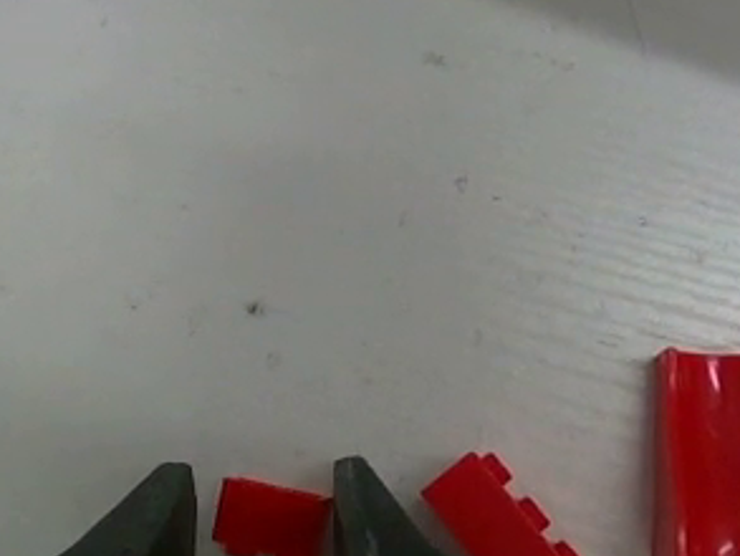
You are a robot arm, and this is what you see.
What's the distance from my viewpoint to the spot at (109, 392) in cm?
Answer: 15.9
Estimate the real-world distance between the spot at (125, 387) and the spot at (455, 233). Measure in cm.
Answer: 5.8
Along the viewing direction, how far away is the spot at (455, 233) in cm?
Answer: 15.7
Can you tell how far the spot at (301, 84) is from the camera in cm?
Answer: 16.5
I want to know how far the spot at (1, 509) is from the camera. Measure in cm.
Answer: 15.8
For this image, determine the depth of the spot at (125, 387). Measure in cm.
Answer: 15.9
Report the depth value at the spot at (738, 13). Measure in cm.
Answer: 15.8
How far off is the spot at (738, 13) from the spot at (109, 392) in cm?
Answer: 11.4
